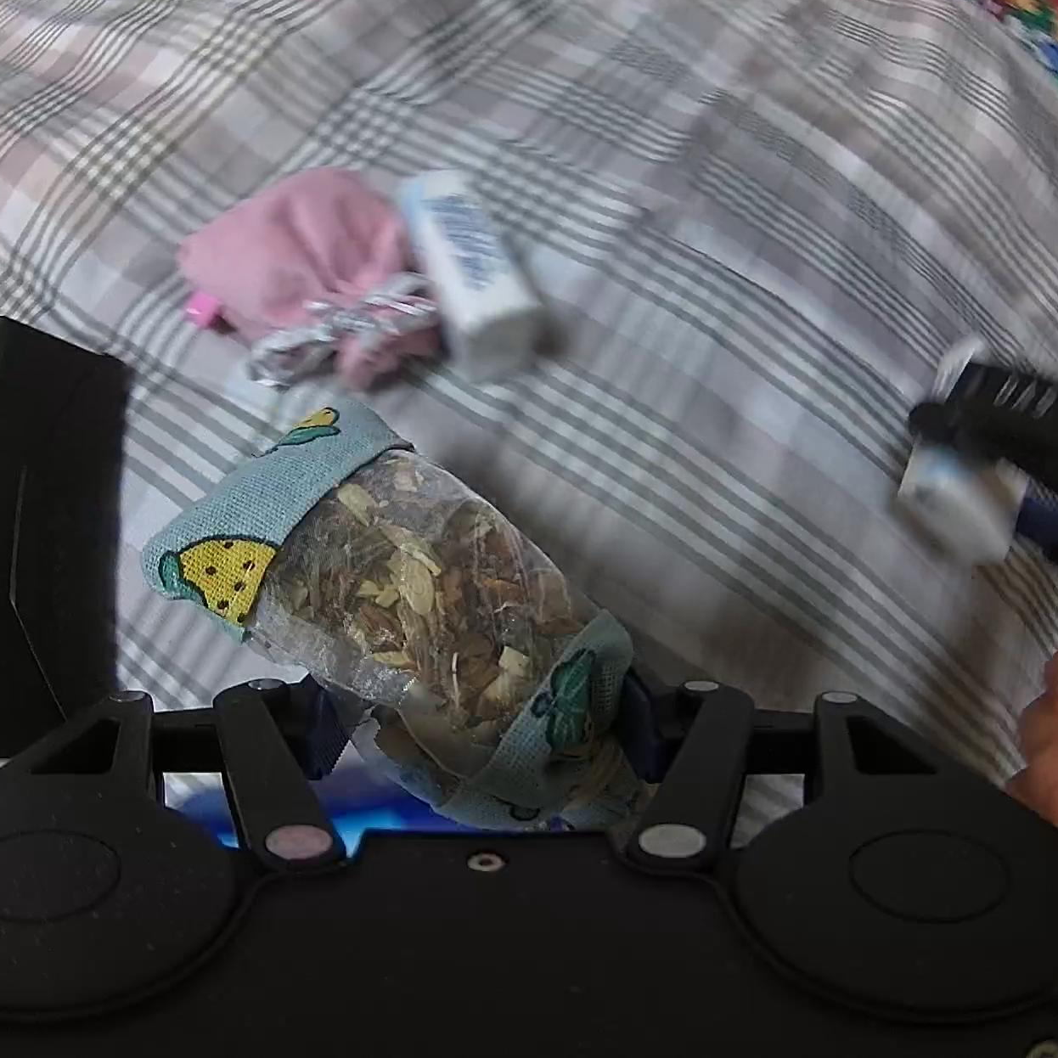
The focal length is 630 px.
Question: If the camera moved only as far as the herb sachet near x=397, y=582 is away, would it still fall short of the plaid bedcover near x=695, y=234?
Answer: yes

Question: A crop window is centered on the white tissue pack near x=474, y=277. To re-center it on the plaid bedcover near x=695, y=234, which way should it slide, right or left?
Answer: right

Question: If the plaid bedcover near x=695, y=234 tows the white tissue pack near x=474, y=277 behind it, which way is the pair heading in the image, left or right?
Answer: right

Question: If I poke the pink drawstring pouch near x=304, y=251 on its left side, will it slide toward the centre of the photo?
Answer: yes

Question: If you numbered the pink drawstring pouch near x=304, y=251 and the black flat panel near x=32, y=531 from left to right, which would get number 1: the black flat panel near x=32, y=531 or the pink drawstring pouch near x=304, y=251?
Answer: the black flat panel

